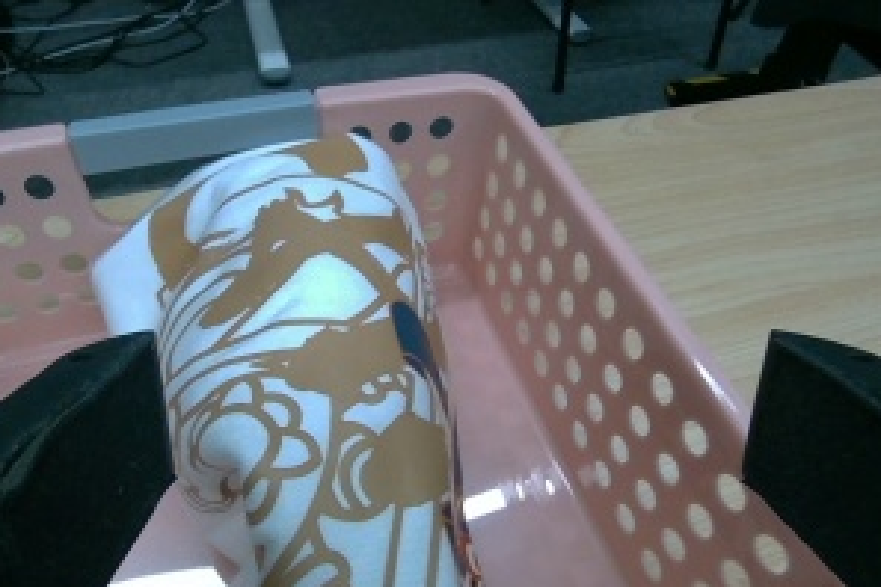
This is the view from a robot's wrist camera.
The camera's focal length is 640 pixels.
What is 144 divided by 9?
144 divided by 9 is 16.
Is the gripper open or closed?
The gripper is open, with its two dark fingers spread wide apart.
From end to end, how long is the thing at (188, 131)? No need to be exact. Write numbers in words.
seventy-six millimetres
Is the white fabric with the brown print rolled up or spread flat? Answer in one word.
Rolled
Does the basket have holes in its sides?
Yes, it does.
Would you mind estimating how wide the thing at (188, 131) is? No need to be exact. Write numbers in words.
eighteen millimetres
